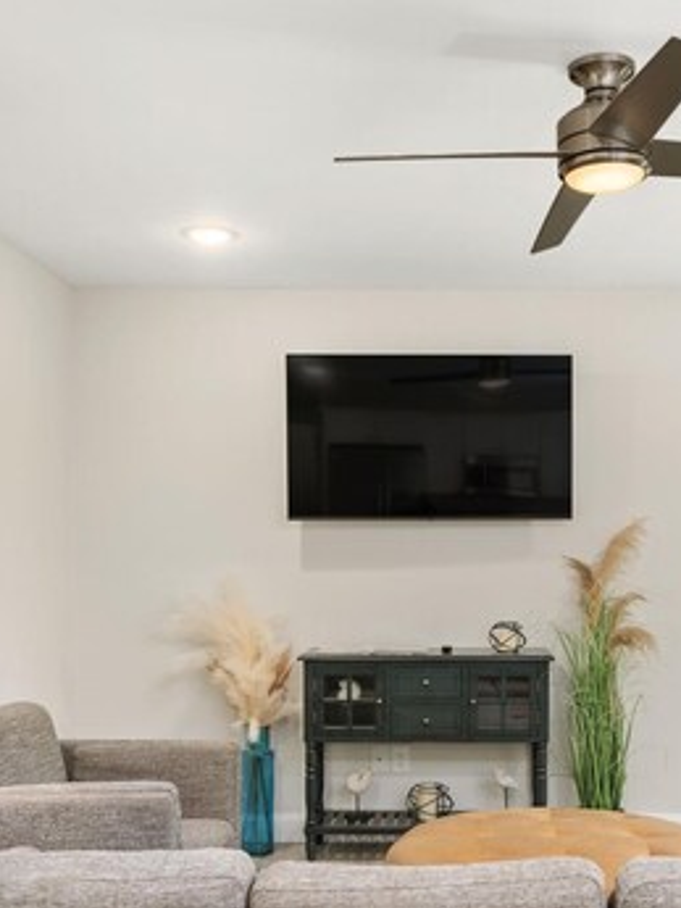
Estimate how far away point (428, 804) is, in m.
4.63
